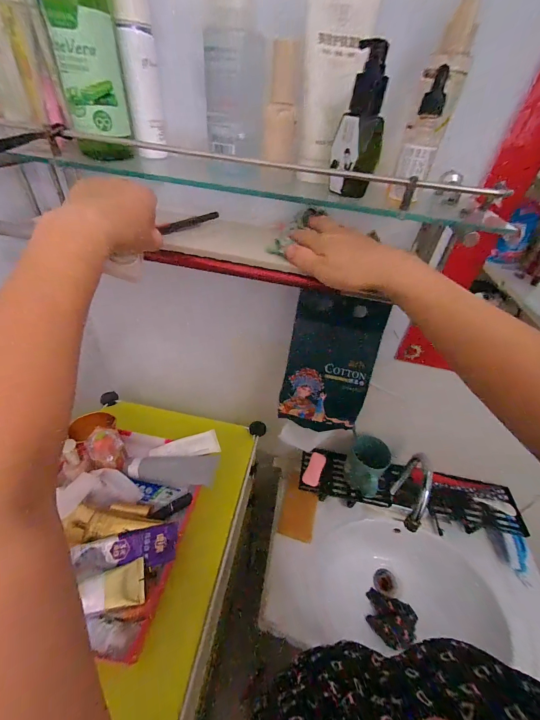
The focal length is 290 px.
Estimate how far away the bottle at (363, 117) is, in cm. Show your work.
Endpoints: (380, 37), (345, 197)
Real span ≈ 15.8 cm
Span in the image = √((380 - 345)² + (197 - 37)²) = 164 px
Depth = focal length × real span / span in the image = 290 × 15.8 / 164 = 27.9 cm
